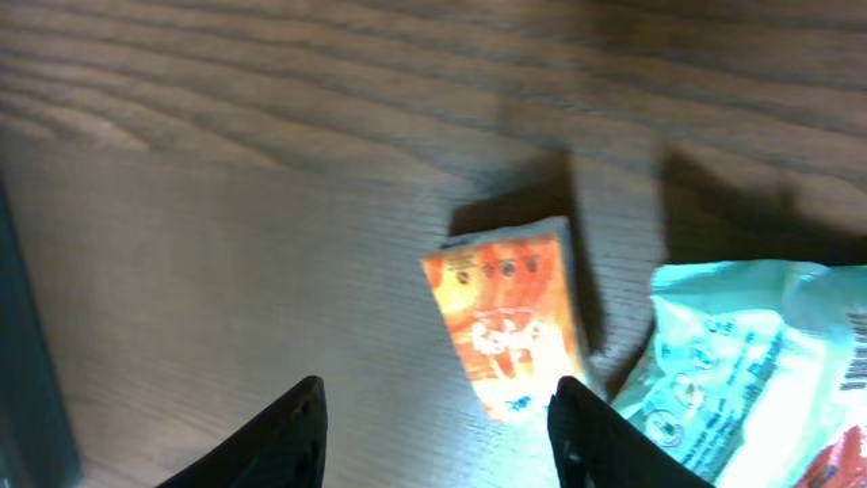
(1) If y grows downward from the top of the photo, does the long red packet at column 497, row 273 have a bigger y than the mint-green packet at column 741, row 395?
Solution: no
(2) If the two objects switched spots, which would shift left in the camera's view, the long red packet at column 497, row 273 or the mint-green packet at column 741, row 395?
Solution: the mint-green packet
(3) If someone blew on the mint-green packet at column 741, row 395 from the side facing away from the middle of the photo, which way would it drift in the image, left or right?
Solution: left
